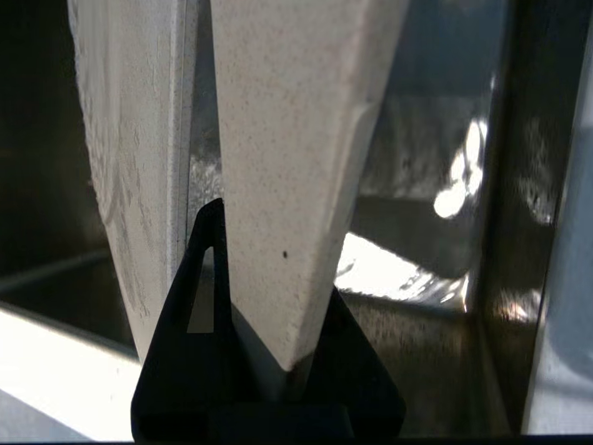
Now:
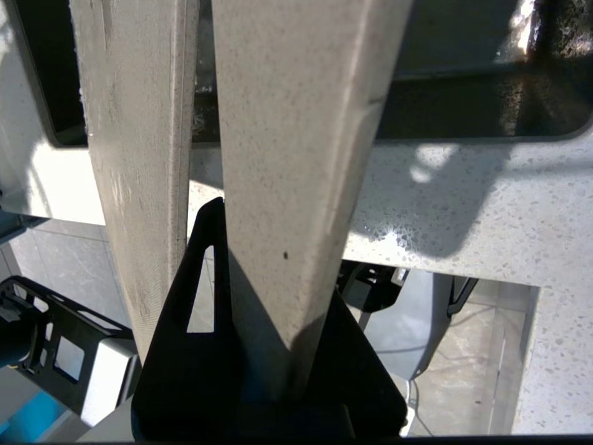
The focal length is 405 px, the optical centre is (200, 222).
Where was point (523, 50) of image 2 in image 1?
[462, 299]
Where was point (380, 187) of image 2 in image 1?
out of view
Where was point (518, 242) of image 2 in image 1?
out of view
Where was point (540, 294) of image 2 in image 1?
out of view
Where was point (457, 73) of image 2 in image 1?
[400, 304]
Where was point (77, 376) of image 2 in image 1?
out of view
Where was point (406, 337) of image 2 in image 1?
out of view
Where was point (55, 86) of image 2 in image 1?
out of view
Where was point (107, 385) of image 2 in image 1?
out of view
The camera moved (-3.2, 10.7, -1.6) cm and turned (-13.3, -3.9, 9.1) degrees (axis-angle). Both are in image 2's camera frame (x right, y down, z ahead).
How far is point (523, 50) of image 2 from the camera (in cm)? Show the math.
In image 1: (462, 299)
Lens distortion: small
Without the rotation = (462, 299) rotated by (13.3, 3.9, -9.1) degrees = (503, 160)
Shift in y = 160 - 50 = 110 px
Pixels from centre = 160 - 222 = -62 px
Depth = (focal length * move down - pixels from centre * move ahead) / shift = (405 * 10.7 - (-62) * (-1.6)) / 110 = (4333.5 - 99.2) / 110 = 4234.3 / 110 = 38.5 cm
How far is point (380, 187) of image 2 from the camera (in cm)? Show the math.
In image 1: out of view, so can't triangulate
Depth ~ 30.1 cm
